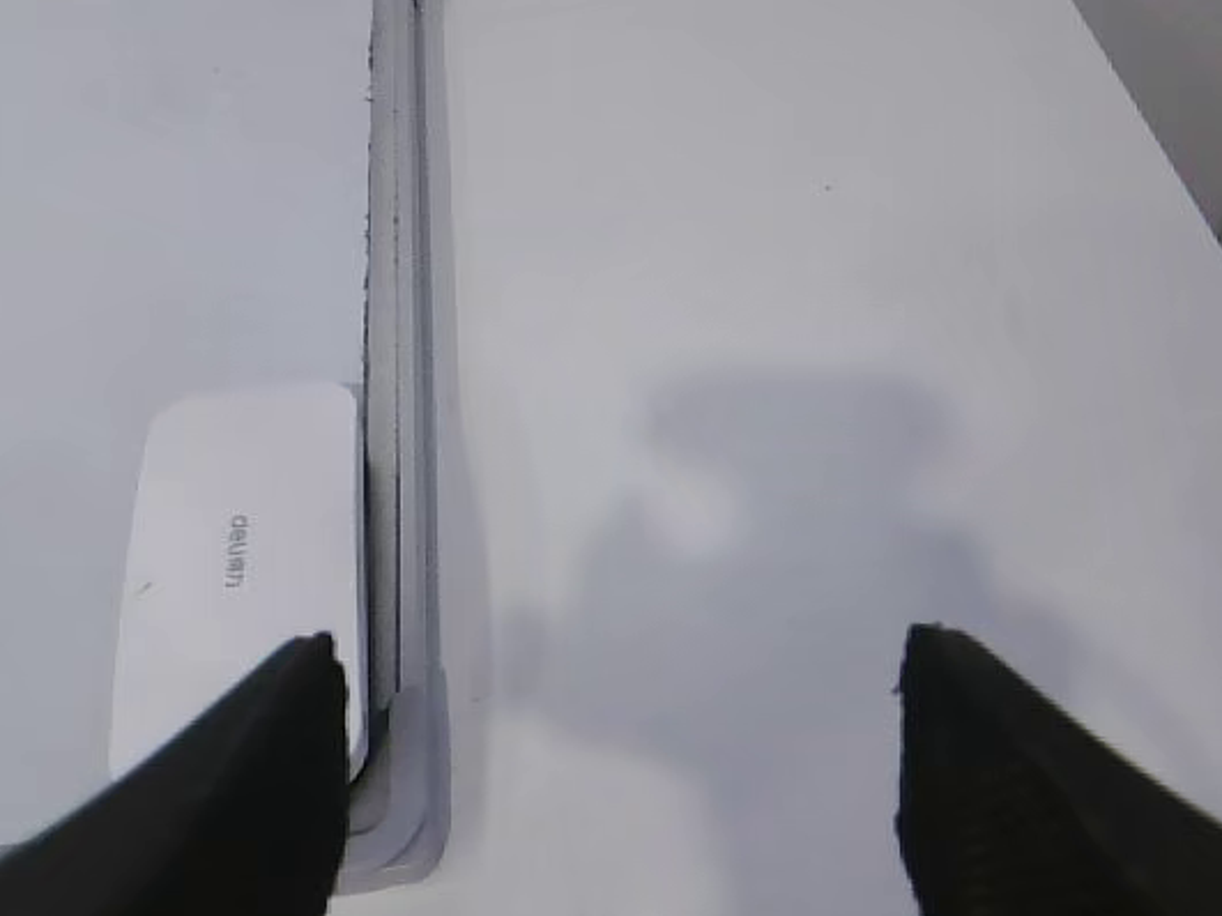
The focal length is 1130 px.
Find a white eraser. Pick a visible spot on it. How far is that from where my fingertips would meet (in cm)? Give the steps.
Where the fingertips would meet: pixel (620, 703), depth ≈ 12.1 cm
White eraser: pixel (249, 498), depth ≈ 32.1 cm
Ahead = object depth - fingertip depth = 32.1 - 12.1 = 20.0 cm
Right of the fingertips ≈ -10.7 cm
Down from the fingertips ≈ -1.7 cm
Distance = √(ahead² + right² + down²) = √(20.0² + (-10.7)² + (-1.7)²) = 22.7 cm
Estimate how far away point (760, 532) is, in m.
0.364
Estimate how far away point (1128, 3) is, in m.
0.615
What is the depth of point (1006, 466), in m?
0.381
